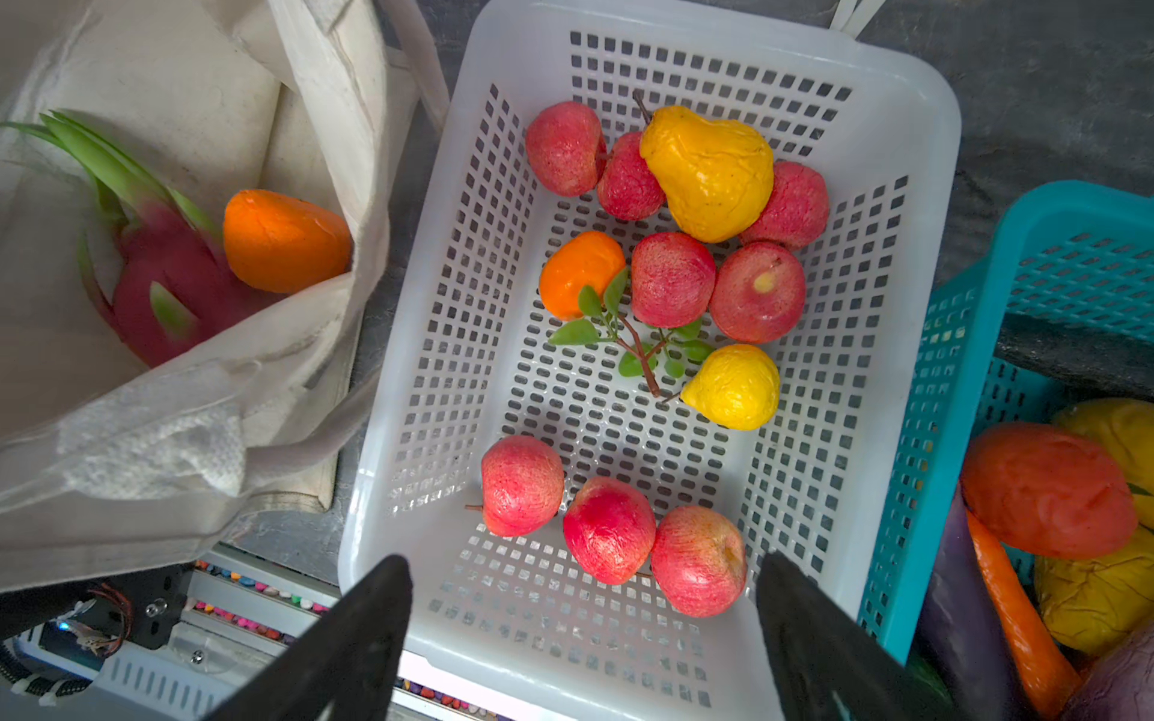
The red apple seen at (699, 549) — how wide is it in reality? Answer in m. approx. 0.058 m
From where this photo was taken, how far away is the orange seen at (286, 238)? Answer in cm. approx. 24.8 cm
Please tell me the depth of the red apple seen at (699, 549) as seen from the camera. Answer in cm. approx. 24.4 cm
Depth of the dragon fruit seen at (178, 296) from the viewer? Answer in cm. approx. 24.7 cm
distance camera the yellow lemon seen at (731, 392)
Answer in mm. approx. 254 mm
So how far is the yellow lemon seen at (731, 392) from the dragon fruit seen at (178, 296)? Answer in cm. approx. 34.6 cm
